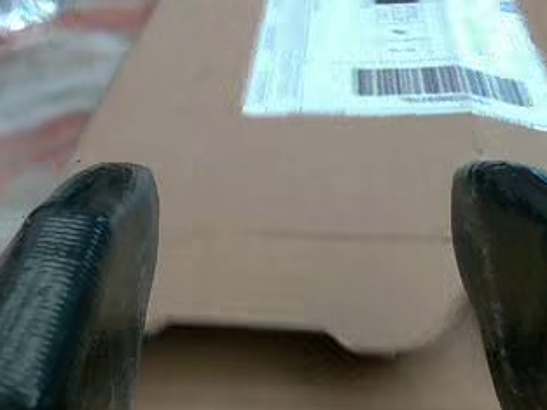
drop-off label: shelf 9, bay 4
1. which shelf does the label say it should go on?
it should go on shelf 9.
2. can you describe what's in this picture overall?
a brown cardboard box fills most of the view, with a white label with a barcode on it near the top. two dark gripper fingers reach in from the left and right sides. there's a blurry reddish and grey surface in the upper left.
3. What is the depth value of pixel <37, 154>? Answer in cm.
21.6 cm
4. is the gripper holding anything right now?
it doesn't look like it, the fingers are wide apart with nothing clearly gripped between them.
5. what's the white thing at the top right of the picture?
it's a printed label with a barcode on it.
